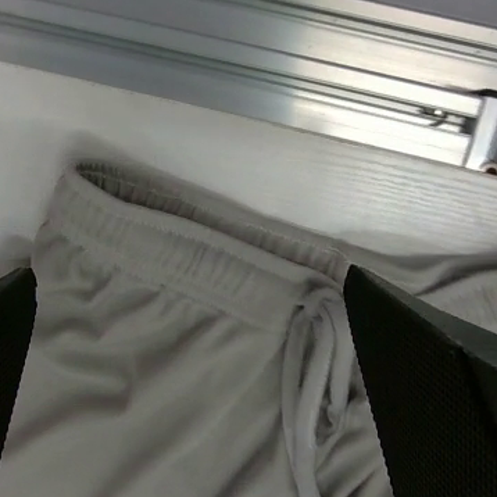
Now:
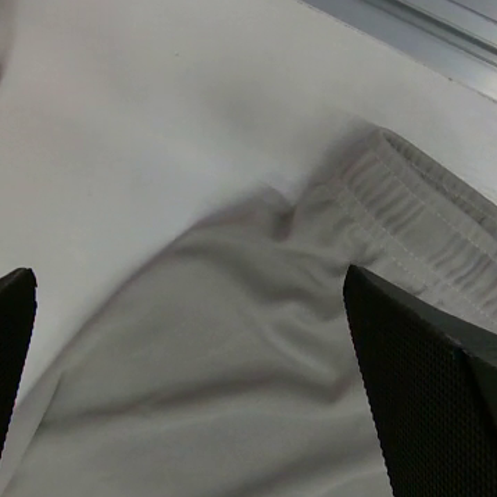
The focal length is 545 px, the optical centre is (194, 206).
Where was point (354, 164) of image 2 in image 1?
[62, 199]
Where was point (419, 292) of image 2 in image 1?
[158, 291]
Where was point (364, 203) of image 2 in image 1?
[83, 231]
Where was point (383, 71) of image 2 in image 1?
[71, 100]
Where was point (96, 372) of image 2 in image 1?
out of view
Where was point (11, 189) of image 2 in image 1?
out of view
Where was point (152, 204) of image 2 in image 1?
out of view
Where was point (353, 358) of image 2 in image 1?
[131, 365]
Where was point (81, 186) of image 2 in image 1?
out of view
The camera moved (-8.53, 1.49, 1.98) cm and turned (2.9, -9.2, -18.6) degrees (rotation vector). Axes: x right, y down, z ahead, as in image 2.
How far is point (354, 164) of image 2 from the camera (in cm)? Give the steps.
In image 1: (62, 199)
Lens distortion: small
Without the rotation = (62, 199) rotated by (-2.9, 9.2, 18.6) degrees = (155, 199)
Parallax in x = 155 − 354 = -199 px
Pixels from centre = 155 − 194 = -39 px
Depth = (focal length × move right − pixels from centre × move ahead) / parallax = (545 × (-8.53) − (-39) × 1.98) / (-199) = (-4648.85 − (-77.22)) / (-199) = -4571.63 / (-199) = 23.0 cm
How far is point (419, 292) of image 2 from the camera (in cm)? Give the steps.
In image 1: (158, 291)
Lens distortion: small
Without the rotation = (158, 291) rotated by (-2.9, 9.2, 18.6) degrees = (214, 317)
Parallax in x = 214 − 419 = -205 px
Pixels from centre = 214 − 194 = 20 px
Depth = (focal length × move right − pixels from centre × move ahead) / parallax = (545 × (-8.53) − 20 × 1.98) / (-205) = (-4648.85 − 39.6) / (-205) = -4688.45 / (-205) = 22.9 cm
